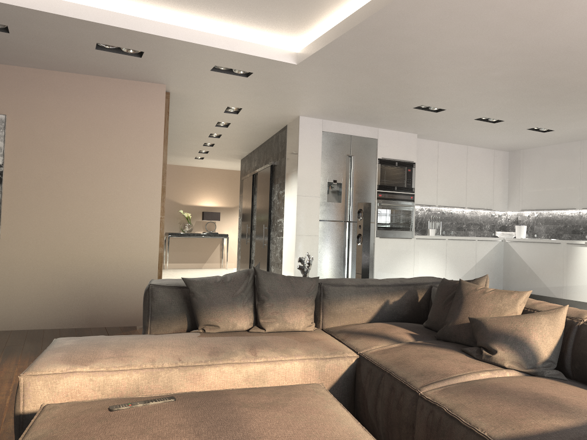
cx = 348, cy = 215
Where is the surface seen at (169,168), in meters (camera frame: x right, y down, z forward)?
(-4.29, -1.12, 12.10)

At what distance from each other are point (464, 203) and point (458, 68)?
4.04m

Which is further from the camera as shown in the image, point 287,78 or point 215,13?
point 287,78

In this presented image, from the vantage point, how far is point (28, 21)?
3.71m

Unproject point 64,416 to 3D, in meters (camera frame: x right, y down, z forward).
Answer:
(-0.92, 0.65, 1.63)

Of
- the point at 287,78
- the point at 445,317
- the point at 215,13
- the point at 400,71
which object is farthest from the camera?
the point at 287,78

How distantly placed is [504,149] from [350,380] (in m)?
6.73

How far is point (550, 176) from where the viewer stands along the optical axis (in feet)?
26.3

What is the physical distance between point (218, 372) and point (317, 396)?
27.8 inches

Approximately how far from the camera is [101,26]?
3755mm

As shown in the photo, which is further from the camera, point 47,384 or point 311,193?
point 311,193

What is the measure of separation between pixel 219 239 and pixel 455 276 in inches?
273

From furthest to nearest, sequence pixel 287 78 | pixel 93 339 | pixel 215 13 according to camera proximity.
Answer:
1. pixel 287 78
2. pixel 215 13
3. pixel 93 339

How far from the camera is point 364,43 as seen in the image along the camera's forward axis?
3.94 metres

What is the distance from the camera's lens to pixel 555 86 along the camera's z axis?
16.1 ft

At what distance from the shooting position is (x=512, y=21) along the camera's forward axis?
11.3ft

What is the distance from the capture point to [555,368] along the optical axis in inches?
93.9

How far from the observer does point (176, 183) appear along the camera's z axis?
479 inches

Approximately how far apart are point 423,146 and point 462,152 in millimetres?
806

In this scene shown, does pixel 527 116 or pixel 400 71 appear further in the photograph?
pixel 527 116

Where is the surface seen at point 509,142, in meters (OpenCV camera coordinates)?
(2.53, -1.13, 7.93)

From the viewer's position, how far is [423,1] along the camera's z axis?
3.19 meters

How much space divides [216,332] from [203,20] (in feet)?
8.41
